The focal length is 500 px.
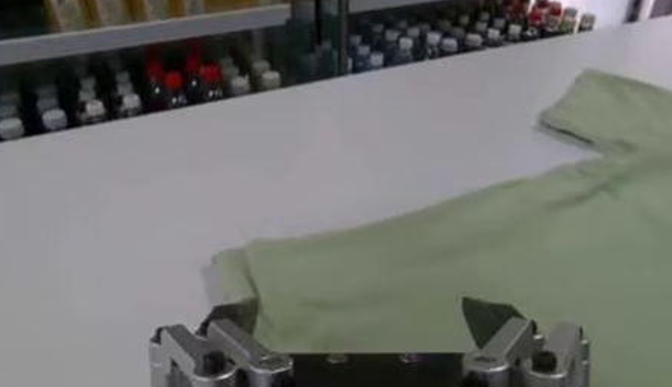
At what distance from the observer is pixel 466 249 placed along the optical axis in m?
0.32

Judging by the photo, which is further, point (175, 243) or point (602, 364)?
point (175, 243)

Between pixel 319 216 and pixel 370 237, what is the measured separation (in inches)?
1.61

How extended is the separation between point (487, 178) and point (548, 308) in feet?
0.43

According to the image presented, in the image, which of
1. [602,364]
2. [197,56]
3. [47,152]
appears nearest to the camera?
[602,364]

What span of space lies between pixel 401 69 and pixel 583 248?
0.996ft

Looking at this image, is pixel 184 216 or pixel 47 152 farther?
pixel 47 152

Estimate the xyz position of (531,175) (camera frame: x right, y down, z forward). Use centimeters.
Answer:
(15.3, -1.4, 39.2)

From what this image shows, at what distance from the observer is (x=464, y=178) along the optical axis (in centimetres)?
38.8

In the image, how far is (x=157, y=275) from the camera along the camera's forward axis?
0.972ft

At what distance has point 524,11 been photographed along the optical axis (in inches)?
55.62

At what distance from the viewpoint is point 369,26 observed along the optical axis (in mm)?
1275

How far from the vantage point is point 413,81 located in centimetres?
53.0

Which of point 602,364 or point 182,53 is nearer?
point 602,364

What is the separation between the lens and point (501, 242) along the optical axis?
0.33 metres

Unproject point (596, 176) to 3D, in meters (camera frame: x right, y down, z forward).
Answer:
(0.204, -0.013, 0.390)

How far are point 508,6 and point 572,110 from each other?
3.539ft

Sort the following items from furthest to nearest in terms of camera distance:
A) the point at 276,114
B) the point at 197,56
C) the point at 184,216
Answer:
the point at 197,56 → the point at 276,114 → the point at 184,216

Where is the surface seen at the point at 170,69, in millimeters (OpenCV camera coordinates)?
(-342, -257, 1027)

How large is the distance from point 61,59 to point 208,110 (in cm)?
72.5

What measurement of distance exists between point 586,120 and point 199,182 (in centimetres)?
35.5

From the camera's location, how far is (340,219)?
0.34 meters

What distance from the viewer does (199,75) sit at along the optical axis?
3.297ft
